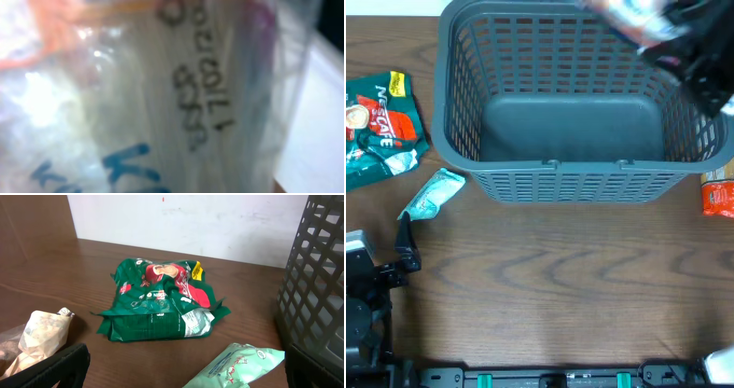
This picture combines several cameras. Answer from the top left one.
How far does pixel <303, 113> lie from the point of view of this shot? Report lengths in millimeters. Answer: 444 mm.
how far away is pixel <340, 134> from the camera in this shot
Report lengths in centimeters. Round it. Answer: 41 cm.
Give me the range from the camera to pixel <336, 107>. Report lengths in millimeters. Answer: 395 mm.
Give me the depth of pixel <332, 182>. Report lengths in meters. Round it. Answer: 0.47 m.
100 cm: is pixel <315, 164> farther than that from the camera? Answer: No.
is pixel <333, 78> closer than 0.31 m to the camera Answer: No.
